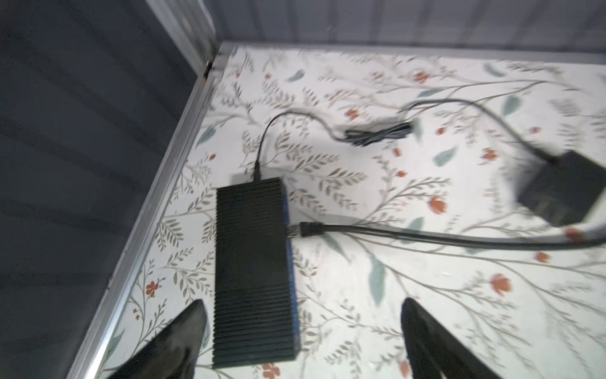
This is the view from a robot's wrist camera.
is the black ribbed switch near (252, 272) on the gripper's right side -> No
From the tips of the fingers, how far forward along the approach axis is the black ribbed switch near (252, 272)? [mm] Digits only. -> 71
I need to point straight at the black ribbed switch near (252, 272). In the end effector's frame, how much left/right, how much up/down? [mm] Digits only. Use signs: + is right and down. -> (-41, 52)
